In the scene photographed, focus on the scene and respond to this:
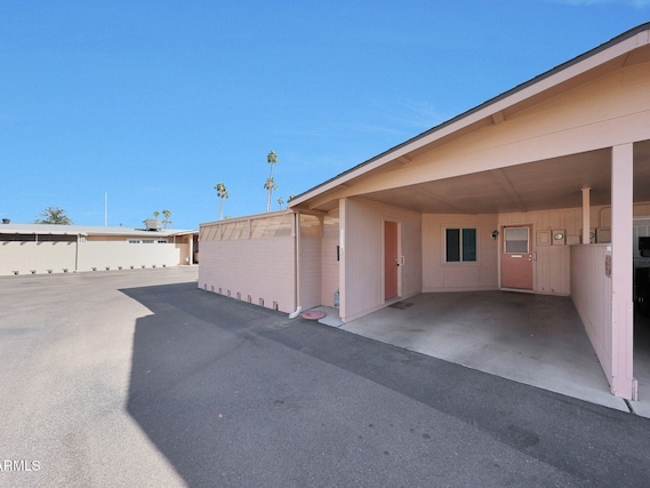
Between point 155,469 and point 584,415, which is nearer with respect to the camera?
point 155,469

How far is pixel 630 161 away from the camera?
8.82 feet

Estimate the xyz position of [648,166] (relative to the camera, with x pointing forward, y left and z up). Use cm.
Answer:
(358, -428, 102)

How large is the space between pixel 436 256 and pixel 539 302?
9.10 ft

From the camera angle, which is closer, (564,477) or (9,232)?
(564,477)

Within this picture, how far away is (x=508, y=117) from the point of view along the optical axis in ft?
11.3

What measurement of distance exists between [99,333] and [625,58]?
8407mm

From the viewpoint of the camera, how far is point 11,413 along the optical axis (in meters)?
2.56

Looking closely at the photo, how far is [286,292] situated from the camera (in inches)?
257

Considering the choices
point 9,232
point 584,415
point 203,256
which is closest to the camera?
point 584,415

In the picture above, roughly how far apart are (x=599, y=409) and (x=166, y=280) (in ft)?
50.5

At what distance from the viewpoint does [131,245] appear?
1993 centimetres

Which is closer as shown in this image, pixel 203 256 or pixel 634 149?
pixel 634 149

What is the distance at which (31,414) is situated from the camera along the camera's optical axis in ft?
8.35

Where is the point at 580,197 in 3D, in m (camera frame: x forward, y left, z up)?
(5.84, -5.53, 1.01)

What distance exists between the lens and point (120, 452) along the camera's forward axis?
2036 mm

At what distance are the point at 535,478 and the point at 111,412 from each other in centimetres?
354

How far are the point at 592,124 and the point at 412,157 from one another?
81.4 inches

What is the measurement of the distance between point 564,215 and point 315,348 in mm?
7794

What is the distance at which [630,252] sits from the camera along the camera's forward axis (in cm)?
266

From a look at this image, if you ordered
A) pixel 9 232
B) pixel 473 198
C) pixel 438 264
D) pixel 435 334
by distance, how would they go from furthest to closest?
pixel 9 232, pixel 438 264, pixel 473 198, pixel 435 334

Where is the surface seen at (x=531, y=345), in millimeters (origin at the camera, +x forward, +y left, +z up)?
(4060, -3116, -1533)

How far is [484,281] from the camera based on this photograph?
859cm
